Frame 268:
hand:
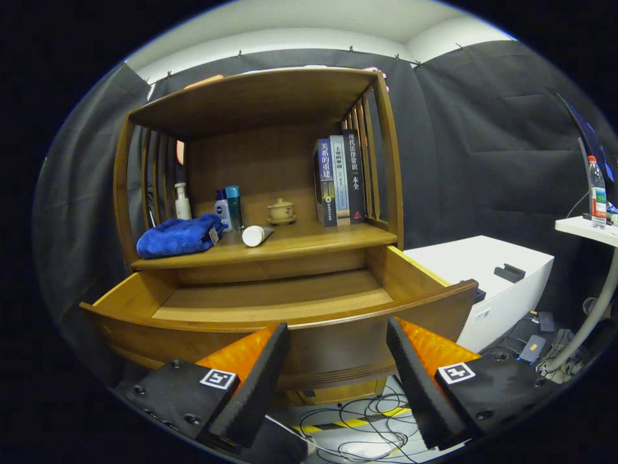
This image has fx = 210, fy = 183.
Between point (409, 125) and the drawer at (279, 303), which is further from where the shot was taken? point (409, 125)
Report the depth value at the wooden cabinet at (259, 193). 70.4 centimeters
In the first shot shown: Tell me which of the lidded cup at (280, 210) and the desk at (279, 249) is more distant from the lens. the lidded cup
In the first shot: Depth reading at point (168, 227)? 46.0 centimeters
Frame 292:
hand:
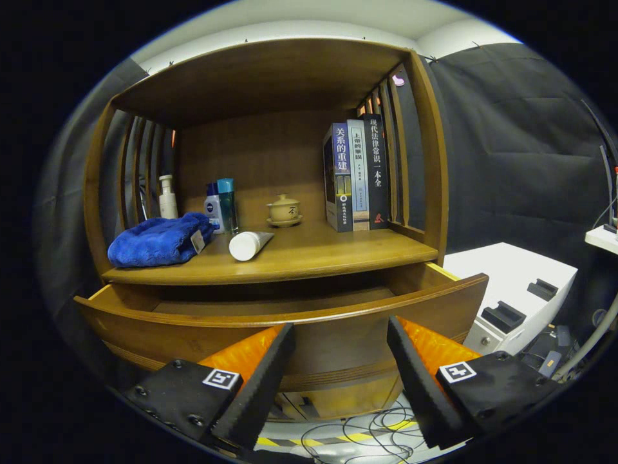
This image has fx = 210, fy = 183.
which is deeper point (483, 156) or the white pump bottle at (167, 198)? point (483, 156)
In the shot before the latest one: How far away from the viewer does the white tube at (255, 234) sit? 39.4 centimeters
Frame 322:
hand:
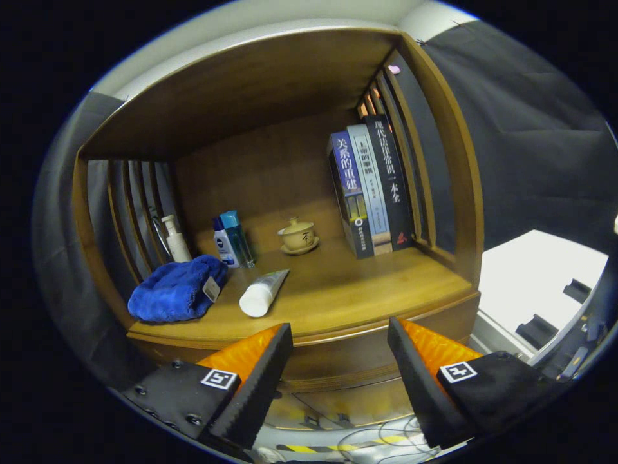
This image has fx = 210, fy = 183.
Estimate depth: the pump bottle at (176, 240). 46.8 centimeters
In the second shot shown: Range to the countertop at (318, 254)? 29.1 centimeters
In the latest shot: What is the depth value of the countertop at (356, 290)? 26.4 centimeters
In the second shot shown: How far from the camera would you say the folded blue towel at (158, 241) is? 27.3 centimeters
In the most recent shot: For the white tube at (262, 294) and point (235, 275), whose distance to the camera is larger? point (235, 275)
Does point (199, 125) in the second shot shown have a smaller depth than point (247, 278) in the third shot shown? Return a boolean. false
